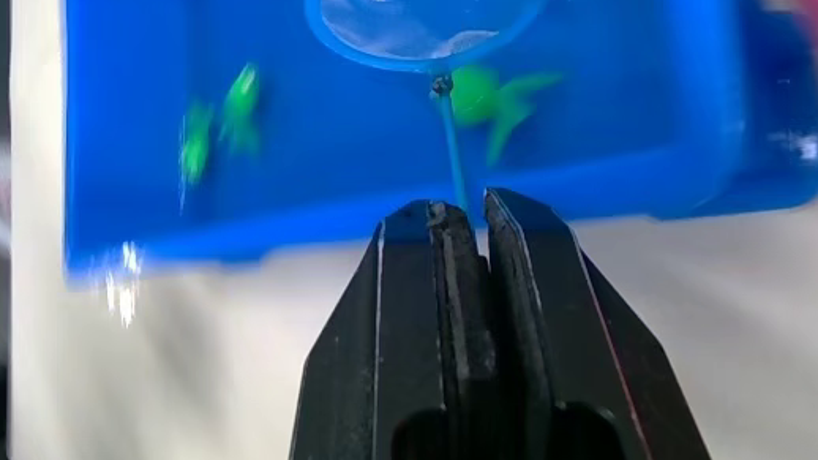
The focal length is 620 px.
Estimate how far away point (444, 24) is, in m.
0.188
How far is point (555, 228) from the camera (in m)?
0.075
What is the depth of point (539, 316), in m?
0.063
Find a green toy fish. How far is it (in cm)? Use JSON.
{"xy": [240, 105], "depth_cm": 28.9}
